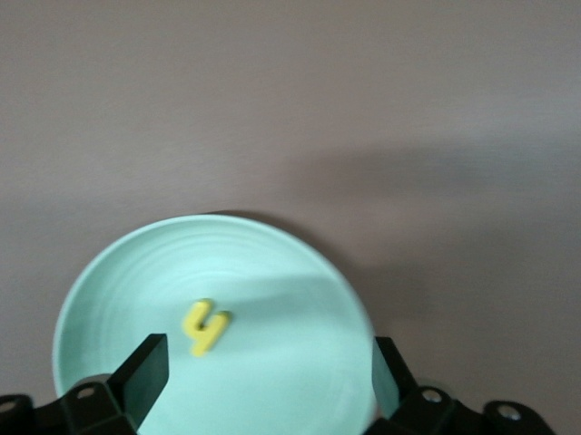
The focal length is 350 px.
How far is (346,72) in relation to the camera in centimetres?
21.6

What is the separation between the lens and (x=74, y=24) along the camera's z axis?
8.59 inches

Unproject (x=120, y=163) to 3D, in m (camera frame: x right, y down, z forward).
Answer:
(-0.112, -0.038, 0.227)

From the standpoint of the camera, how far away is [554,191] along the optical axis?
22.0 centimetres

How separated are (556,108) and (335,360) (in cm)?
20.9

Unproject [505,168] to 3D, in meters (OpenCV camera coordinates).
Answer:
(0.133, -0.034, 0.219)

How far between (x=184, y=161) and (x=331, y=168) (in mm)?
94

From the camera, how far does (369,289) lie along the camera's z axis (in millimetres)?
231

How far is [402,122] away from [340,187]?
5.5cm

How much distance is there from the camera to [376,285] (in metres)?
0.231

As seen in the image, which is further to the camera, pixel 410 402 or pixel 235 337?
pixel 235 337

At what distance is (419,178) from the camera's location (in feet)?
0.728

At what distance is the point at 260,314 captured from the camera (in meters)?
0.229

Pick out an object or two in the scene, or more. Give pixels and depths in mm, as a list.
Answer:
- green plate [118,272]: 220 mm

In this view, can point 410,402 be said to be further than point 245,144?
No

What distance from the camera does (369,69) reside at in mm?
215

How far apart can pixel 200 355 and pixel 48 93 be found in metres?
0.196
